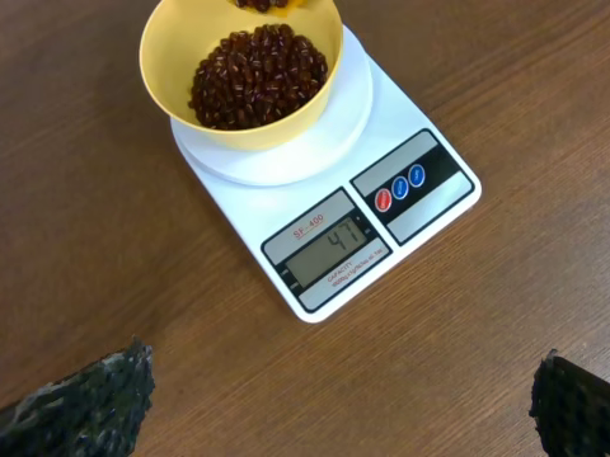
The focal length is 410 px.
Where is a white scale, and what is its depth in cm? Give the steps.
Location: (336, 201)
Edge pixels: (236, 229), (409, 99)
Apparent size = √((409 − 236)² + (229 − 99)²) = 216 px
True size ≈ 15.1 cm
Distance from the camera = focal length × true size / apparent size = 410 × 15.1 / 216 = 28.7 cm
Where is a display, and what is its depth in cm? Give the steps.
Location: (343, 239)
Edge pixels: (293, 275), (357, 227)
Apparent size = √((357 − 293)² + (275 − 227)²) = 80 px
True size ≈ 5.2 cm
Distance from the camera = focal length × true size / apparent size = 410 × 5.2 / 80 = 26.6 cm
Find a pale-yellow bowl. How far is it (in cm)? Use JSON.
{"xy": [188, 26], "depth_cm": 26.4}
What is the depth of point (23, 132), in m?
0.33
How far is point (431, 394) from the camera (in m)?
0.26
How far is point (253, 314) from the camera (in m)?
0.28
